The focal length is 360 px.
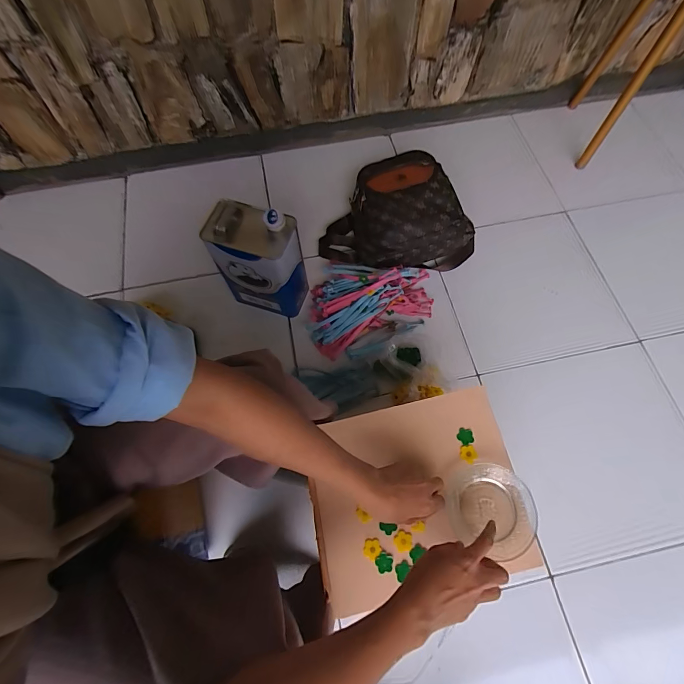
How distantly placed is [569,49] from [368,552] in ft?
4.28

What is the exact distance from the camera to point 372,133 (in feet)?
3.41

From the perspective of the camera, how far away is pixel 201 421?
1.011 feet

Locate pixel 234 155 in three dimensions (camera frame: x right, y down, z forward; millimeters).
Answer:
(-305, -530, 1016)

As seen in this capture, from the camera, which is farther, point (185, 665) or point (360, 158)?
point (360, 158)

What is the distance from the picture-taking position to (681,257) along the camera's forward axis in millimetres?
897

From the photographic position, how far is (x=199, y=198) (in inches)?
42.67

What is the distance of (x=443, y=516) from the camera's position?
18.59 inches

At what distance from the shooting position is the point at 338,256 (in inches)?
34.95

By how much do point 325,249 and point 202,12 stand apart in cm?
54.8

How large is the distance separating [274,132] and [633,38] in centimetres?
99.2

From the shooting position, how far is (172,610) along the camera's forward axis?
0.34 meters

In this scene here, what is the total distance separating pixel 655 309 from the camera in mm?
872

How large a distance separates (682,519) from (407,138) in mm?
1105

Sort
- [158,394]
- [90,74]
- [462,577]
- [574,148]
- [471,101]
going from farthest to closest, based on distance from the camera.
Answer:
[574,148], [471,101], [90,74], [462,577], [158,394]

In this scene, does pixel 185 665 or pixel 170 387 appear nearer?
pixel 170 387

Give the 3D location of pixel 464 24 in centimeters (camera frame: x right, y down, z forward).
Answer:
(29.5, -76.7, 86.4)

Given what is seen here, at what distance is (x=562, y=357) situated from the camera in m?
0.82

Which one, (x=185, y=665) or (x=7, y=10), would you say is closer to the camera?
(x=185, y=665)

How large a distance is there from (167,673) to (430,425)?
389 millimetres

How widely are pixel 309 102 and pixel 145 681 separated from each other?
44.06 inches

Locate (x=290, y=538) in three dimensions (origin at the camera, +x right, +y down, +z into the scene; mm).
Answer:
(-96, 365, 664)

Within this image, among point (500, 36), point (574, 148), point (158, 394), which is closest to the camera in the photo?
point (158, 394)
